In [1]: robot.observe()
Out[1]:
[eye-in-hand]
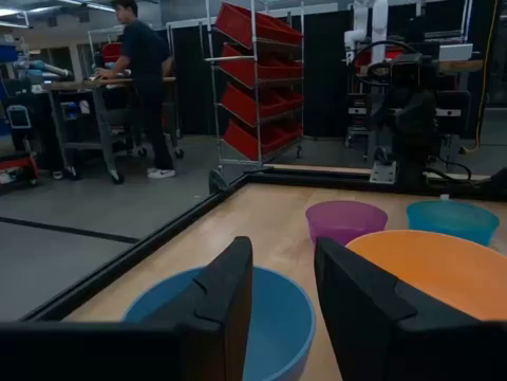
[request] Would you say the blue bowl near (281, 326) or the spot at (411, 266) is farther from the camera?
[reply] The spot at (411, 266).
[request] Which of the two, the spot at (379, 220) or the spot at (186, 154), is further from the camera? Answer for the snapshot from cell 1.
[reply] The spot at (186, 154).
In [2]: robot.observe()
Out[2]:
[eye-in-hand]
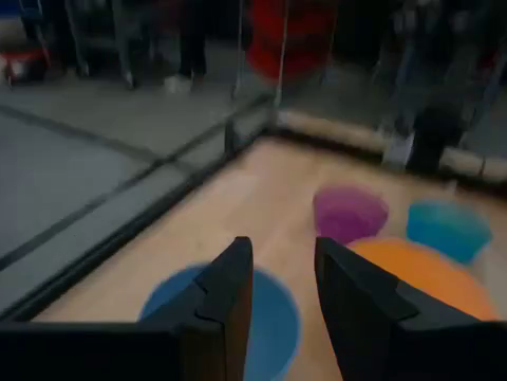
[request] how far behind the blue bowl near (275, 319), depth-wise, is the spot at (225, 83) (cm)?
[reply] 343 cm.
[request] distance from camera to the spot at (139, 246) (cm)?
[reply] 50 cm.
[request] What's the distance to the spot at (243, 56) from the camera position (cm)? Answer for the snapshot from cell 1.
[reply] 297 cm.
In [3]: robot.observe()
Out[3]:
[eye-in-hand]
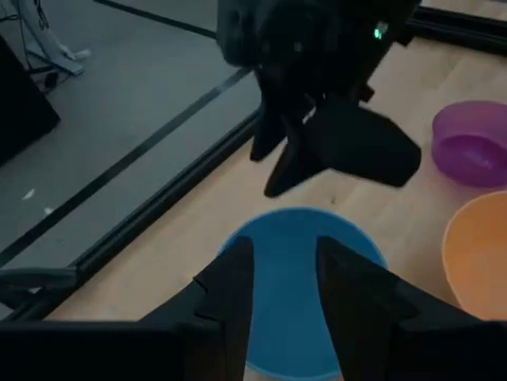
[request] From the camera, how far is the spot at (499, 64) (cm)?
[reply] 56 cm.
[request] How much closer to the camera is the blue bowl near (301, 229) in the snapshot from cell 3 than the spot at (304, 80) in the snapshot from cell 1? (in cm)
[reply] 391 cm.
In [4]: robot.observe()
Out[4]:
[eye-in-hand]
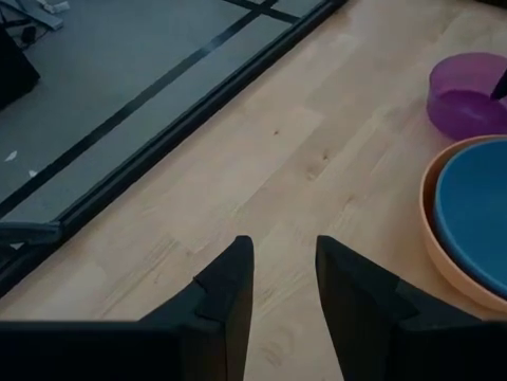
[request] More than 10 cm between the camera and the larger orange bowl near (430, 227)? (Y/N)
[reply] Y.
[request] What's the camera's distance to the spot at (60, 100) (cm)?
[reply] 176 cm.
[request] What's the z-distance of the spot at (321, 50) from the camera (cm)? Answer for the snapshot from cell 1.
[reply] 411 cm.
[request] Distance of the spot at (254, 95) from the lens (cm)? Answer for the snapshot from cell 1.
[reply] 308 cm.
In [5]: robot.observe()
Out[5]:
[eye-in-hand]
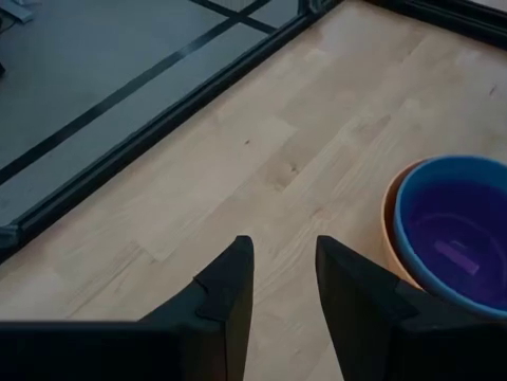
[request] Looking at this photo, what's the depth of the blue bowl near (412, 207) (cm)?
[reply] 34 cm.
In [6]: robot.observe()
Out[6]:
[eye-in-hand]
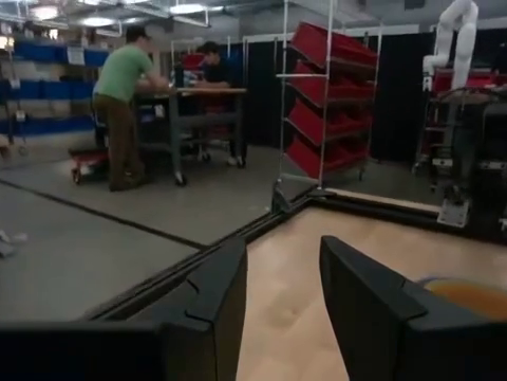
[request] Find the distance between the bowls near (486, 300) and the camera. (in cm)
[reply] 36 cm.
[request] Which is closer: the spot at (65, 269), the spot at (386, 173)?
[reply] The spot at (65, 269).
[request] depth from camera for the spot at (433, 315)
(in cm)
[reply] 6 cm.
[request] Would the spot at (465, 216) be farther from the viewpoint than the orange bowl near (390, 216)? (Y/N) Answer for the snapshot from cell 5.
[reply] Y.
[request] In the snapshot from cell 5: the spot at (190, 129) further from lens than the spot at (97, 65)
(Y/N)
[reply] N.
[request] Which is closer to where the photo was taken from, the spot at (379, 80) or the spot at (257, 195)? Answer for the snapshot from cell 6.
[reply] The spot at (257, 195).
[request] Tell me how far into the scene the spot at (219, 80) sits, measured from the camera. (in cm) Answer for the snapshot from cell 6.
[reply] 436 cm.
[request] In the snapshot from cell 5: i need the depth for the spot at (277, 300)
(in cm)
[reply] 33 cm.
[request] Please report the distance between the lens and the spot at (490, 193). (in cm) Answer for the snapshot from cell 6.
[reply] 66 cm.
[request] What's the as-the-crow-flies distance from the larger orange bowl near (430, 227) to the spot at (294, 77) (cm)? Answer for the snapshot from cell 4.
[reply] 30 cm.
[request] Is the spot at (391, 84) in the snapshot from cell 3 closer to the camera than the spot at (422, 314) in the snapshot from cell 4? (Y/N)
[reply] N.
